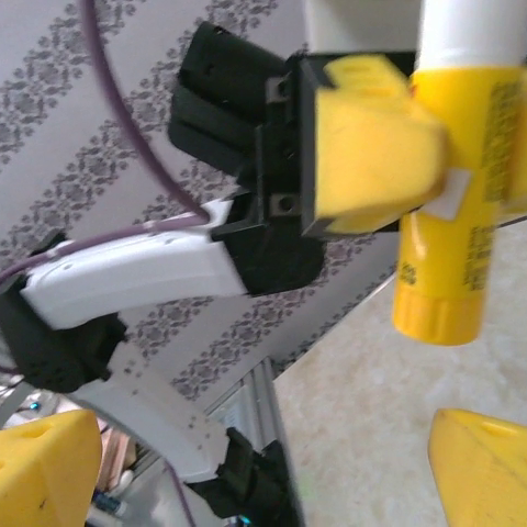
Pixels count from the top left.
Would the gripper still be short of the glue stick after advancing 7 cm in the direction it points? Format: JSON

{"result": false}

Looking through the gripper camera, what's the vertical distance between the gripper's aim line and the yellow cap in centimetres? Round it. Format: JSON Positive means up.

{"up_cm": 1}

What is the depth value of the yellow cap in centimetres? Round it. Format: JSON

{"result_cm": 12}

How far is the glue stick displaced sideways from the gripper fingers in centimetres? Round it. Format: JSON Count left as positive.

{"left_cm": -5}

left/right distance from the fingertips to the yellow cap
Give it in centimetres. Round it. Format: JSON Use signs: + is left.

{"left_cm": -5}

